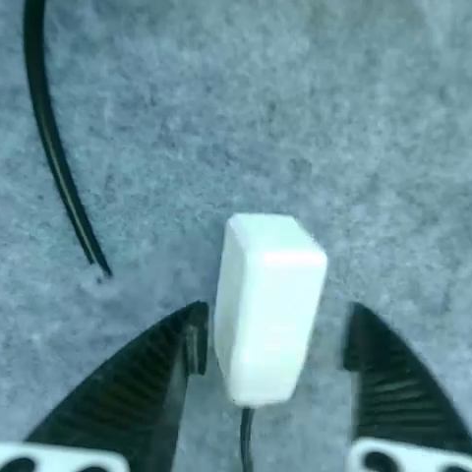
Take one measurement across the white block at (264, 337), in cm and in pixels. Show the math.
True size ~ 5.7 cm
Edges: (255, 408), (280, 215)
Apparent size = sqrt((280 - 255)**2 + (408 - 215)**2) = 195 px
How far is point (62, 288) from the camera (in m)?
0.152
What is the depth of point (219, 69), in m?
0.128
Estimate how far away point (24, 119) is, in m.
0.135
